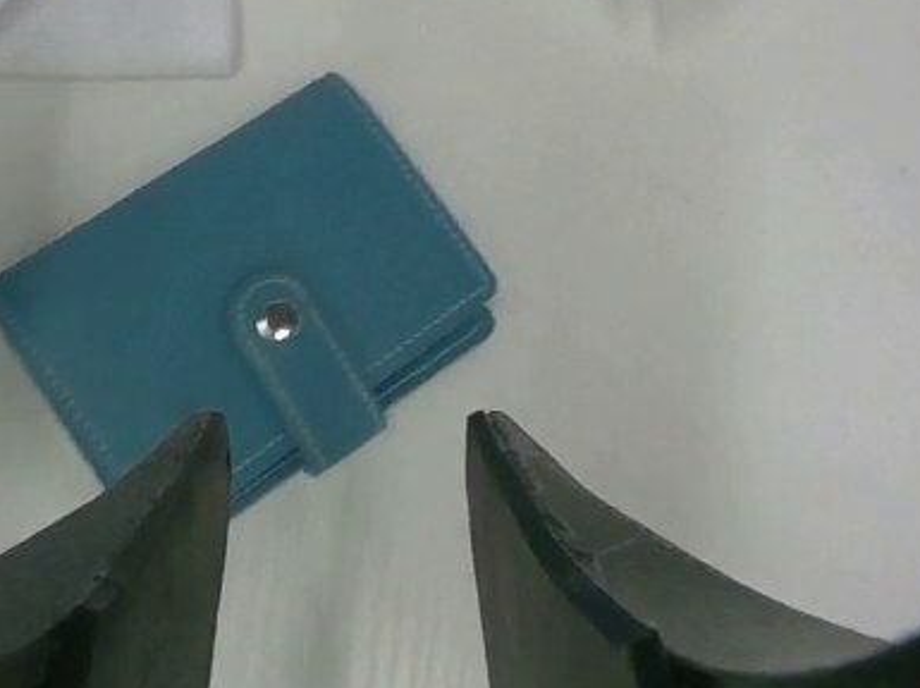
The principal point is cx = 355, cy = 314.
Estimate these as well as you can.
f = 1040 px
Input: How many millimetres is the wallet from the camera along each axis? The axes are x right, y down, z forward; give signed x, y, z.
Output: (-19, -6, 244)
